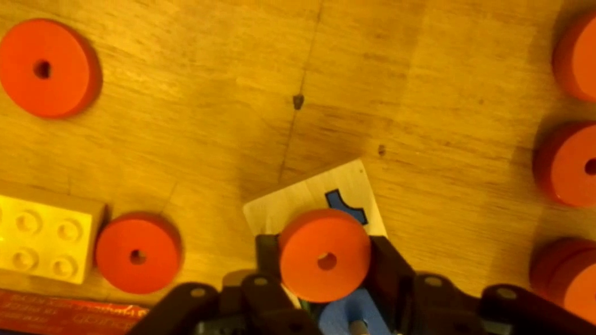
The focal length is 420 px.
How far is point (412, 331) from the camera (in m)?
0.125
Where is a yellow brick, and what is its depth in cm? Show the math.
Location: (3, 225)
Endpoints: (1, 268), (18, 185)
Apparent span = √((18 − 1)² + (268 − 185)²) = 85 px
True span ≈ 3.5 cm
Depth = focal length × true span / apparent span = 420 × 3.5 / 85 = 17.3 cm
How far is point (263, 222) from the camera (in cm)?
17.7
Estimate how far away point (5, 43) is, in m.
0.159
